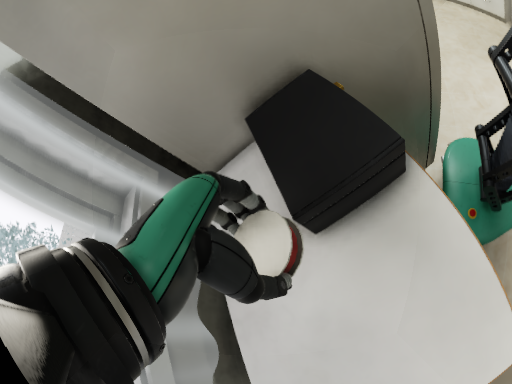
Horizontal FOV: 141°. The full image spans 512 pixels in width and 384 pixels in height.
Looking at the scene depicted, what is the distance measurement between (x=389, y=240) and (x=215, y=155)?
1.258 feet

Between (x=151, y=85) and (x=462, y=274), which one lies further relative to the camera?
(x=151, y=85)

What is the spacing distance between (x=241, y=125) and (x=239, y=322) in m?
0.378

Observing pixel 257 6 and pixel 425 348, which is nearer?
pixel 425 348

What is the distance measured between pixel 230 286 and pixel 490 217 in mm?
1062

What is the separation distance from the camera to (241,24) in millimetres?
270

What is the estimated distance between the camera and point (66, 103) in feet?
1.213

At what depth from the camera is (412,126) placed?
0.582 m

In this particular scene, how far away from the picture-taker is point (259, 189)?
38.9 centimetres

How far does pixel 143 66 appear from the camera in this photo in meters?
0.273

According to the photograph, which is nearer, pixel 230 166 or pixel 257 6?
pixel 257 6

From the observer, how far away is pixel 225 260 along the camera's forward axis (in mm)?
96

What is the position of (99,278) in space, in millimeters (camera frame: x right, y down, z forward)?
(-48, 27, 48)

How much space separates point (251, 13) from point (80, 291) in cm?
39.5

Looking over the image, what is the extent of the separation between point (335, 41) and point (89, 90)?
0.482 m

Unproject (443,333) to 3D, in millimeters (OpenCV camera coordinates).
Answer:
(212, 160, 126)

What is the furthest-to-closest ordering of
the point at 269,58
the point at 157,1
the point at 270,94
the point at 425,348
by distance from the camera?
the point at 270,94, the point at 269,58, the point at 157,1, the point at 425,348

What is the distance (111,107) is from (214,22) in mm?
238

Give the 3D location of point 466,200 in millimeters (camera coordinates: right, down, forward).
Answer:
(905, 37, 568)

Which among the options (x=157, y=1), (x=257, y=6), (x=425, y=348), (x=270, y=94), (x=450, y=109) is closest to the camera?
(x=425, y=348)

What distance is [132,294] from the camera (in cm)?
5.3

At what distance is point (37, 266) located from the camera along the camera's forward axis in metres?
0.032

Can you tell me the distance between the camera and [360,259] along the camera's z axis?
233 millimetres
